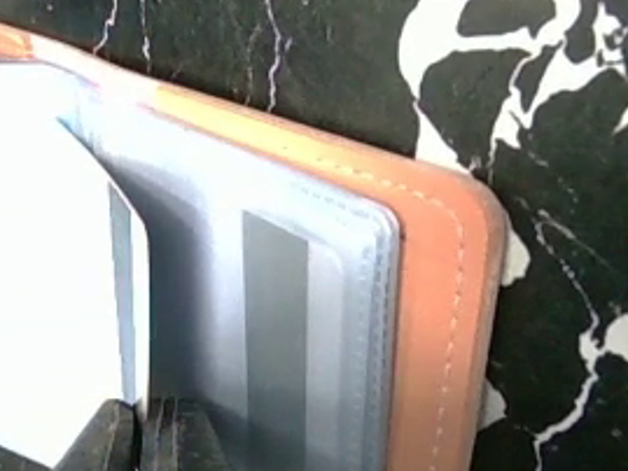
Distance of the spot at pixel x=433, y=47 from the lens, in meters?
It's about 0.101 meters away.
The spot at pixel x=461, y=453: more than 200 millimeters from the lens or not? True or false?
False
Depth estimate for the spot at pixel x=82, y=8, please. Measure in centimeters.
14.9 centimeters, roughly.
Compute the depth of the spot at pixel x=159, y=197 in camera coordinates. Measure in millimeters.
139 millimeters from the camera.
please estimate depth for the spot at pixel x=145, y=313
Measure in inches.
Close to 6.0 inches.
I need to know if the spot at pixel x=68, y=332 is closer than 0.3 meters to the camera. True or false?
True
